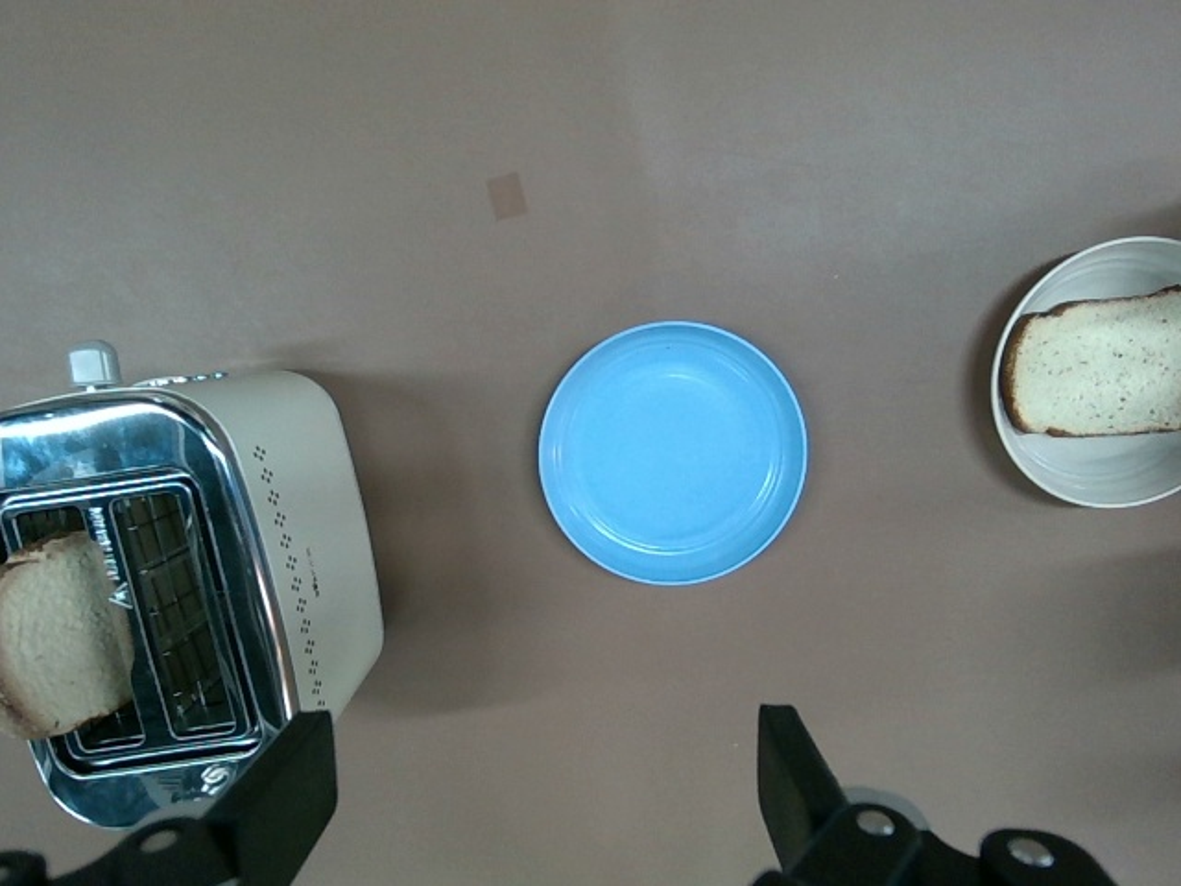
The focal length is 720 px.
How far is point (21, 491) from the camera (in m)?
0.369
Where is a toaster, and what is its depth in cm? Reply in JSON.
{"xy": [211, 484], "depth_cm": 37.1}
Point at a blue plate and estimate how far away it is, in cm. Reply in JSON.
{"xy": [674, 438], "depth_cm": 54.5}
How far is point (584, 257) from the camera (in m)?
0.529
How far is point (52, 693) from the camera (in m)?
0.364
